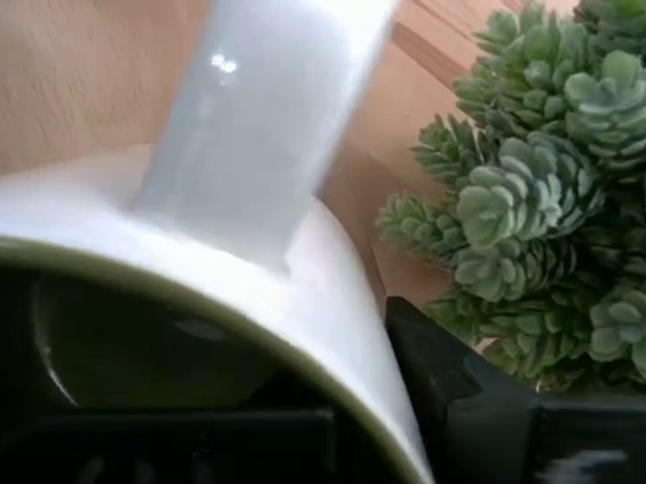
Prompt: At what distance from the camera does point column 182, row 57 appear?
(a) 13.3 cm (b) 2.8 cm (c) 4.8 cm (d) 8.0 cm
Response: (a)

Prompt: Find the depth of the spiky green plant at column 565, row 188.
(a) 12.7 cm (b) 8.5 cm
Response: (b)

Prompt: Which has the larger distance to the camera, point column 494, row 156 or point column 485, row 219?
(a) point column 494, row 156 (b) point column 485, row 219
Response: (a)

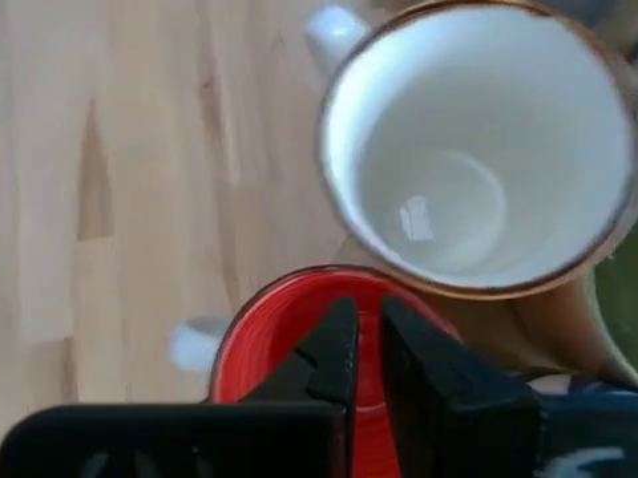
Prompt: At what distance from the camera does the yellow mug at column 476, row 144 appear?
(a) 14.1 cm (b) 29.6 cm
Response: (a)

Prompt: Find the depth of the red mug at column 279, row 331.
(a) 14.4 cm (b) 37.8 cm (c) 23.3 cm
Response: (a)

Prompt: Which has the larger distance to the camera, point column 538, row 133 or point column 275, row 206?
(a) point column 538, row 133 (b) point column 275, row 206
Response: (b)

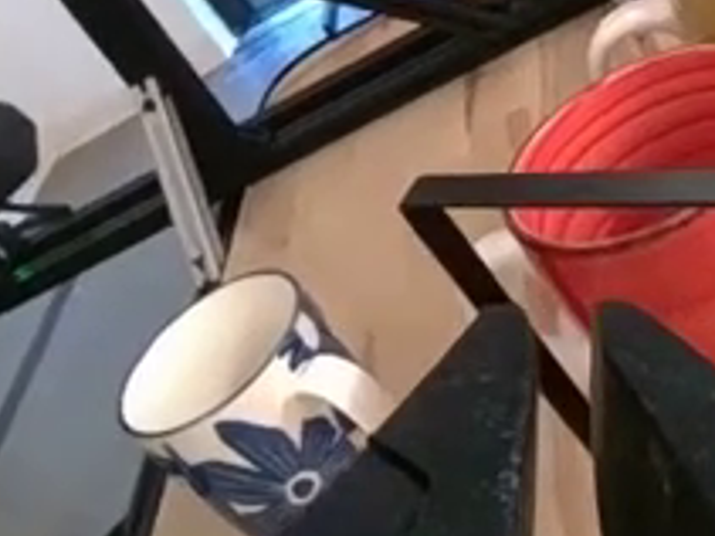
Prompt: At what distance from the camera does point column 509, row 222 appear?
(a) 20.9 cm (b) 29.4 cm
Response: (b)

Prompt: Find the depth of point column 459, row 262.
(a) 29.2 cm (b) 124.6 cm (c) 14.2 cm (d) 60.4 cm
Response: (a)

Prompt: Which has the larger distance to the camera, point column 506, row 520 or point column 228, row 174?
(a) point column 228, row 174 (b) point column 506, row 520
Response: (a)

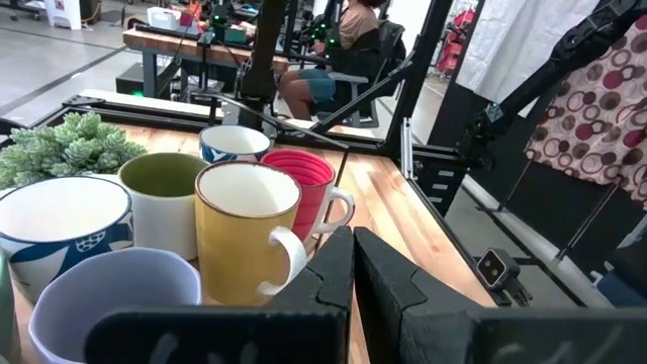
Prompt: At what distance from the camera does the cream mug at column 161, row 206 appear?
(a) 29.0 cm (b) 63.4 cm (c) 13.3 cm (d) 138.5 cm
Response: (a)

Prompt: Find the depth of point column 270, row 226.
(a) 15.5 cm (b) 27.1 cm
Response: (b)

Prompt: Which has the larger distance to the camera, the blue-patterned white mug at column 56, row 218 or point column 489, row 92?
(a) the blue-patterned white mug at column 56, row 218 (b) point column 489, row 92
Response: (b)

